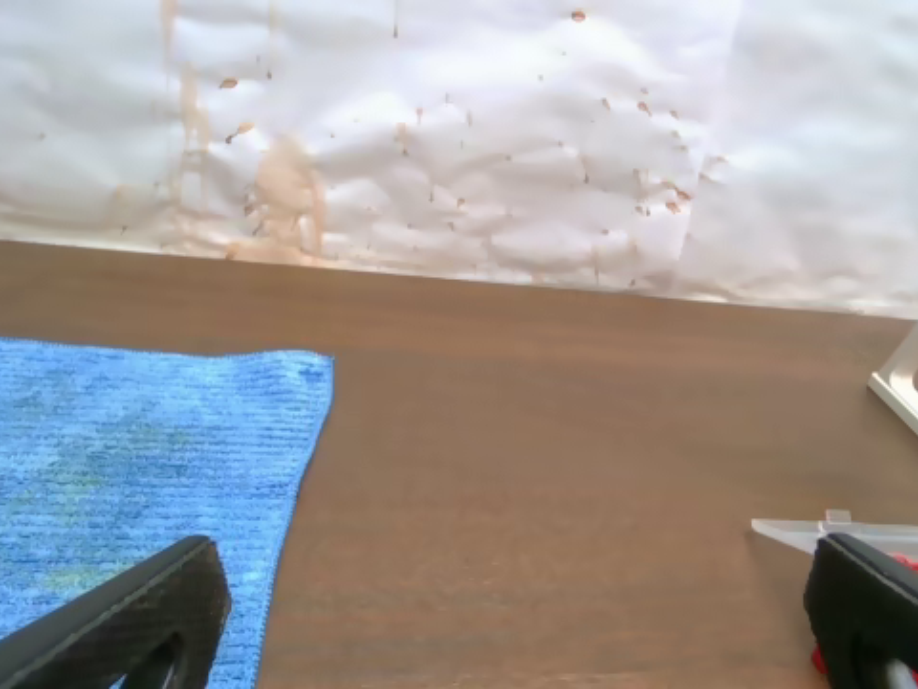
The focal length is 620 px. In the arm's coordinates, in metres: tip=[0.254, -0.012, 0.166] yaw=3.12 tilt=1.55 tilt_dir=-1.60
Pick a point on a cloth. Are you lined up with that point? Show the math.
Cloth: pixel (75, 477)
Spot straight below the gripper: below the image
Offset right in the image ~ -0.215 m
Offset up in the image ~ 0.171 m
Image right, in the arm's axes = (cos(yaw), sin(yaw)) = (cos(3.12), sin(3.12)) = (-1.000, 0.022)
Image up, in the arm's axes = (-sin(yaw), cos(yaw)) = (-0.022, -1.000)
Move = offset right * image right + offset up * image up = -0.215 * (-1.000, 0.022) + 0.171 * (-0.022, -1.000) = (0.211, -0.176) m
New position = tip + move = (0.254, -0.012) + (0.211, -0.176) = (0.465, -0.188) m
Distance to move = sqrt(0.211**2 + (-0.176)**2) = 0.275 m
Lined up (within 0.02 m)? 0.275 >= 0.02, so no
